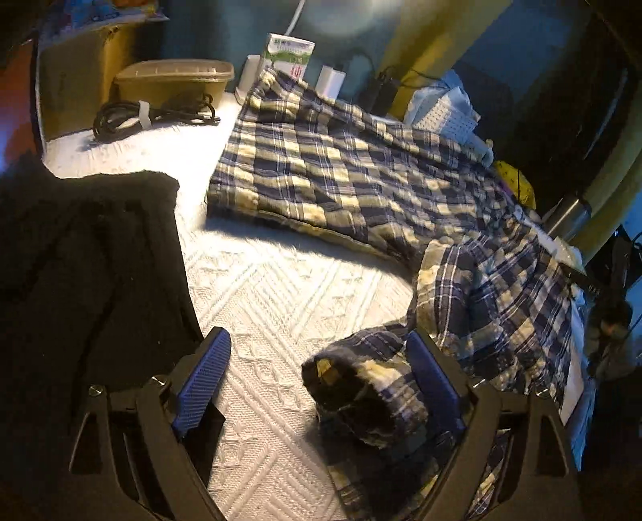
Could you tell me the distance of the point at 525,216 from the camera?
408mm

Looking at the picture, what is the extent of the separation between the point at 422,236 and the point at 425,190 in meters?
0.102

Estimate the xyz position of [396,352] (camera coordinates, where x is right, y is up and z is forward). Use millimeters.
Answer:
(34, -39, 101)

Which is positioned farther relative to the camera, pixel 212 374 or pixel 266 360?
pixel 266 360

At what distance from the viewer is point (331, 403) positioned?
0.089 m

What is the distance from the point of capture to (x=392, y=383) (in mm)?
80

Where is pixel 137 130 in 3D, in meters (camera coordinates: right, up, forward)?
(-0.199, 0.148, 0.182)

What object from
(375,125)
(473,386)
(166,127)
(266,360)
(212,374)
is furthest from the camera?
(375,125)

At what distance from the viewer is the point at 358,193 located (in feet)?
0.691

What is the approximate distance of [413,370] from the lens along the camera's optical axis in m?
0.090

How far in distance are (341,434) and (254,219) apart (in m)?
0.142

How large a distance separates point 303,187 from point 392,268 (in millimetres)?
94

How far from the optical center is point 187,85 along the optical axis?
0.203 m

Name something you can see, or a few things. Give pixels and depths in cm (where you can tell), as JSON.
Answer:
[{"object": "tan lidded box", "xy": [177, 76], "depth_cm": 18.8}, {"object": "black garment", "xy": [80, 261]}, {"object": "coiled black cable", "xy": [133, 116]}, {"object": "milk carton", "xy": [289, 52]}, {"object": "white textured cloth", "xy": [281, 289], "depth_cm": 13.8}]

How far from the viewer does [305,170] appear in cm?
21.1

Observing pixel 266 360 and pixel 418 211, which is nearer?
pixel 266 360

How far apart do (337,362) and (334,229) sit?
0.355 feet

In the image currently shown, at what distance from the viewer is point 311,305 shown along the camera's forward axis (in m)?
0.139
